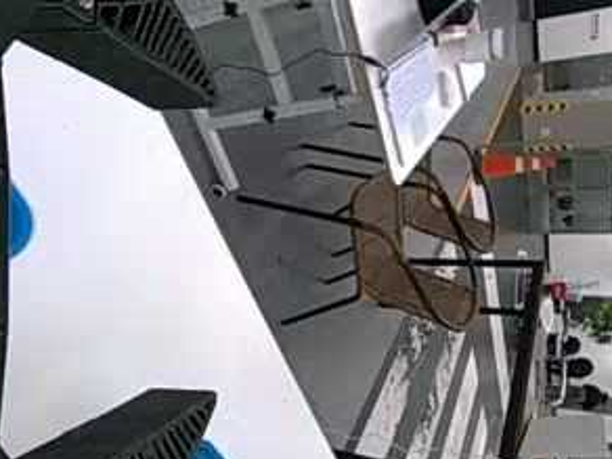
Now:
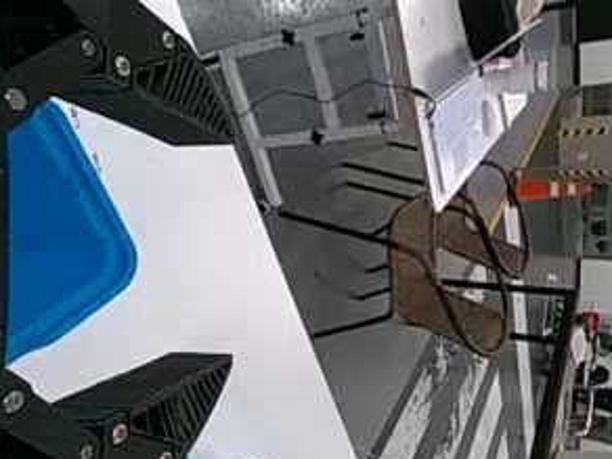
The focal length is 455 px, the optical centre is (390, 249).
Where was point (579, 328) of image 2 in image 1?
[547, 297]
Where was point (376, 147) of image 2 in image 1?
[336, 128]
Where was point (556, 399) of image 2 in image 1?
[527, 367]
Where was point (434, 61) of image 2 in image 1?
[386, 29]
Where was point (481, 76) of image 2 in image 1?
[435, 46]
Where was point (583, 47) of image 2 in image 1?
[541, 23]
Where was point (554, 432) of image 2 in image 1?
[526, 400]
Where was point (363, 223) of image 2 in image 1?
[326, 205]
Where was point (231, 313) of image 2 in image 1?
[167, 290]
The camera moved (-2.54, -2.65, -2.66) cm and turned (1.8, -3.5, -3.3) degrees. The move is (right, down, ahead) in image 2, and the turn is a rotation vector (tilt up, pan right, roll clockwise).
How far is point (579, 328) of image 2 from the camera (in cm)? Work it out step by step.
Same point in image 1: (547, 297)
Lens distortion: small
With the camera's turn undone = (547, 297) rotated by (-1.8, 3.5, 3.3) degrees = (576, 323)
Parallax in y = 323 − 328 = -5 px, too small to triangulate
Depth by eye ≈ 201.5 cm
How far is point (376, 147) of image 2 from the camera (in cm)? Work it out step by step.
Same point in image 1: (336, 128)
Lens distortion: small
With the camera's turn undone = (336, 128) rotated by (-1.8, 3.5, 3.3) degrees = (371, 142)
Parallax in x = 371 − 376 = -5 px, too small to triangulate
Depth by eye ≈ 229.7 cm
